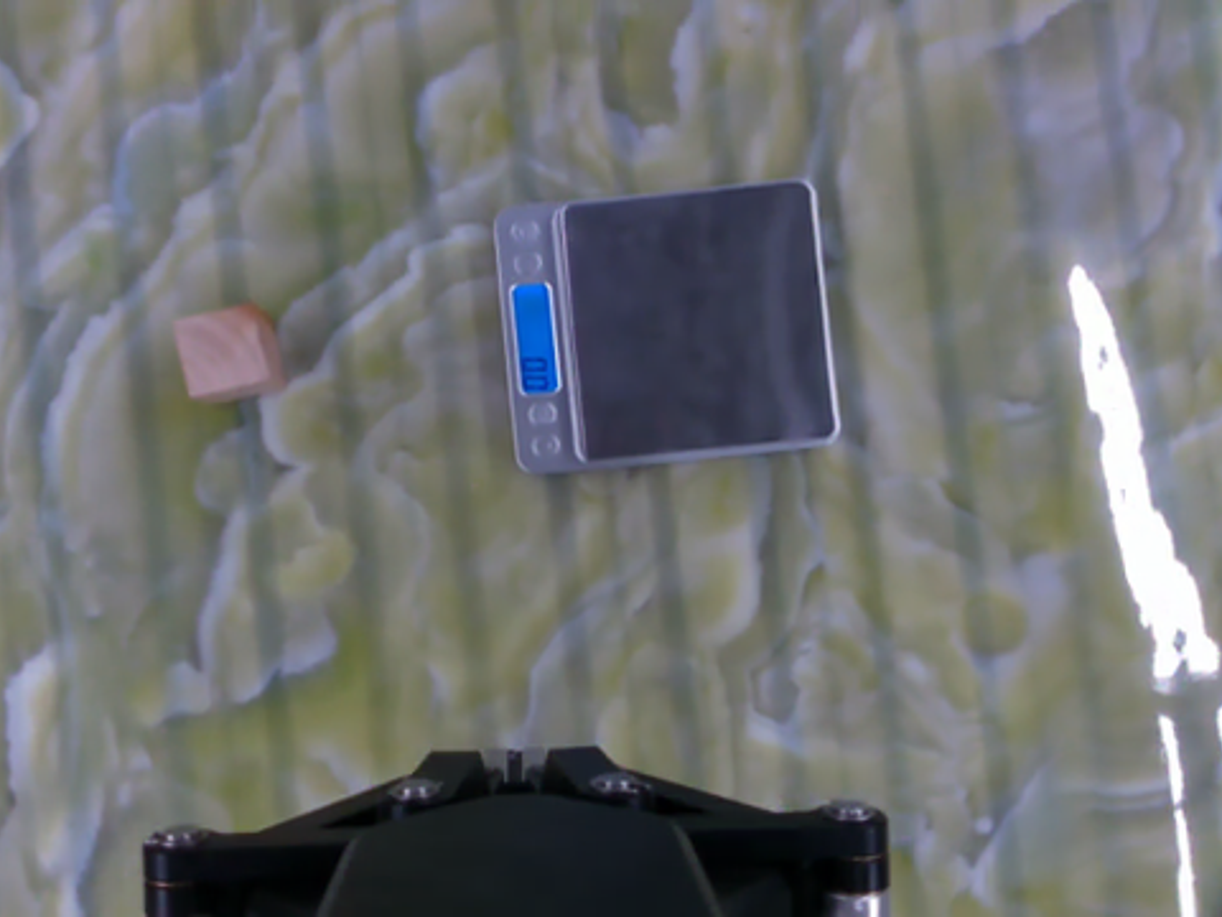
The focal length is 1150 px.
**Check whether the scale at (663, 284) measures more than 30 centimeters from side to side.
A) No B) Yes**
A

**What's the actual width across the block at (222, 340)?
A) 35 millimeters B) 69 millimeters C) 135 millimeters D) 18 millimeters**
A

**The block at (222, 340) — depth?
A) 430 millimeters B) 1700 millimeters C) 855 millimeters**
A

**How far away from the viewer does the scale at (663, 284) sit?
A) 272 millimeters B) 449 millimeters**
B

